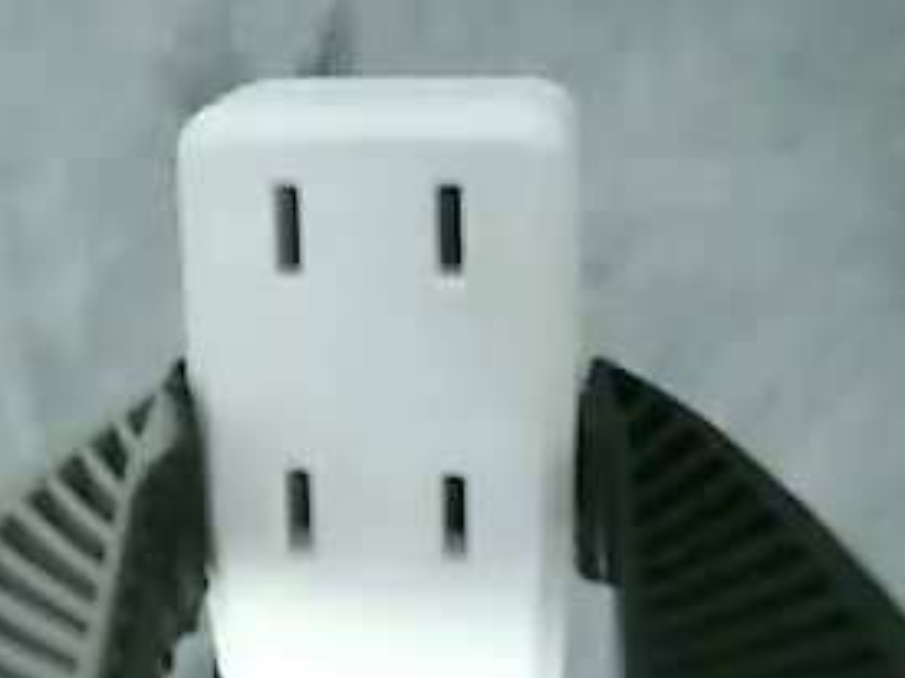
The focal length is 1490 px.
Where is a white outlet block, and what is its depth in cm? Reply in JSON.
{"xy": [376, 360], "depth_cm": 11.9}
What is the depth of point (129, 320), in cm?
28.9
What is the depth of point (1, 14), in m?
0.28
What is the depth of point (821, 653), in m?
0.09
